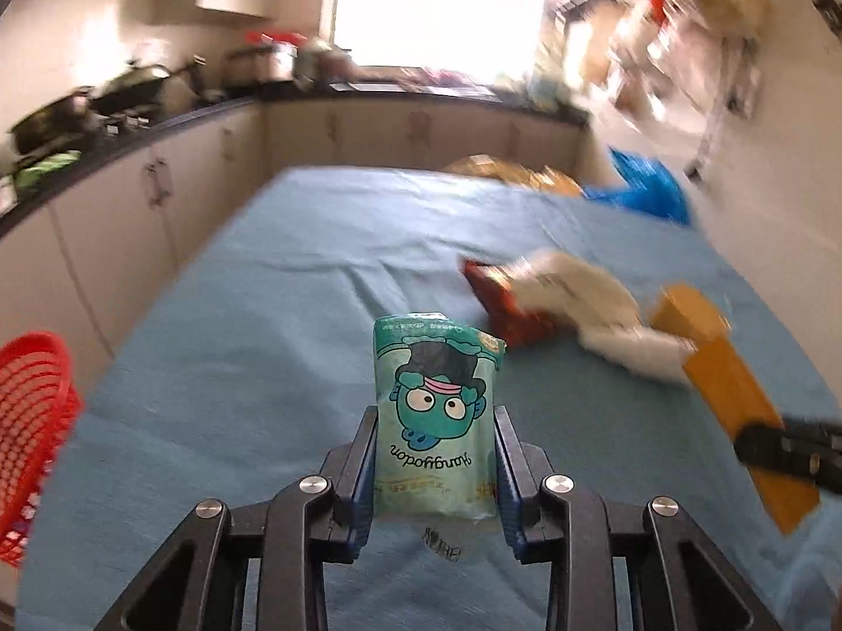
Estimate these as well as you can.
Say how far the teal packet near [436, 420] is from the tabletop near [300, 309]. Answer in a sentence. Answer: The direct distance between the teal packet near [436, 420] and the tabletop near [300, 309] works out to 15.9 cm.
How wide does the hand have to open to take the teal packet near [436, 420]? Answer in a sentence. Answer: From the image, the width of the teal packet near [436, 420] is estimated at 3.6 cm.
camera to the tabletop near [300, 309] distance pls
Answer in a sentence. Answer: Looking through the camera, the tabletop near [300, 309] is about 22.7 cm away.
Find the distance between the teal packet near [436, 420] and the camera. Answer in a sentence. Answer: The depth of the teal packet near [436, 420] is 10.2 cm.
